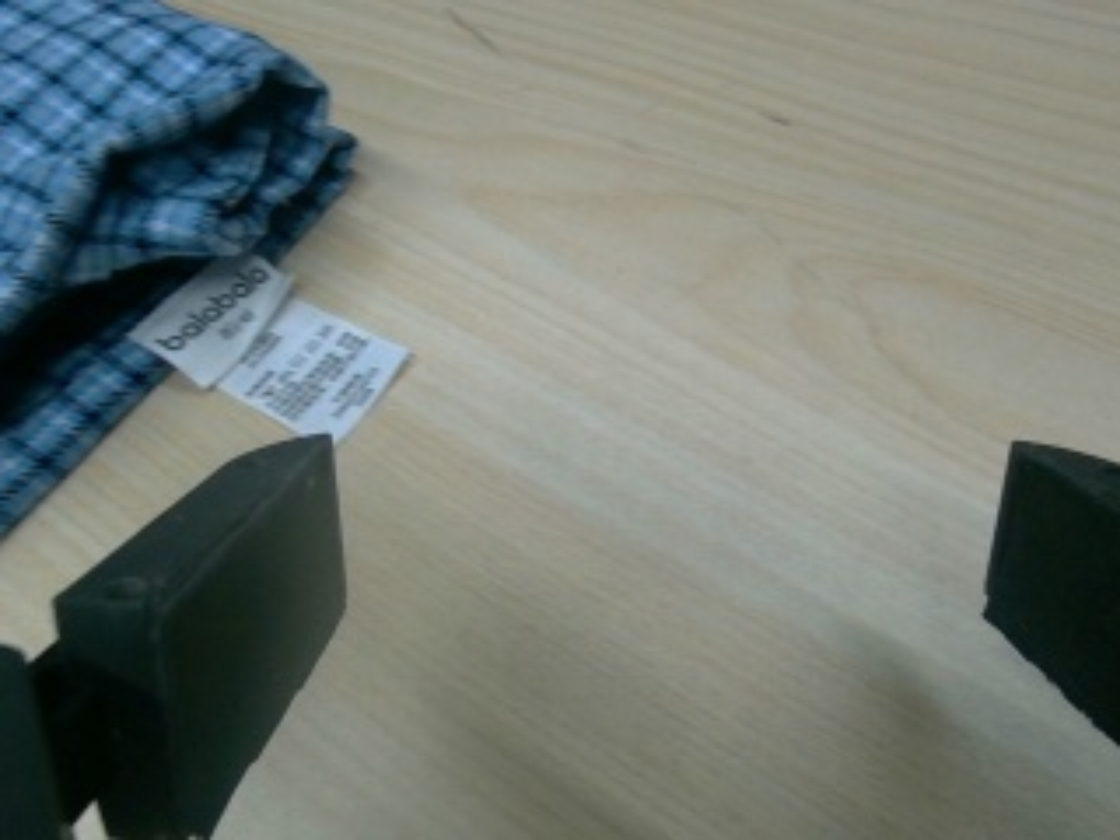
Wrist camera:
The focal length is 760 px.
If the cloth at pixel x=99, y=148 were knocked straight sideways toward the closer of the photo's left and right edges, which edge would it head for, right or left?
left
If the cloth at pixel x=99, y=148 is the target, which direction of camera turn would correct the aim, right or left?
left
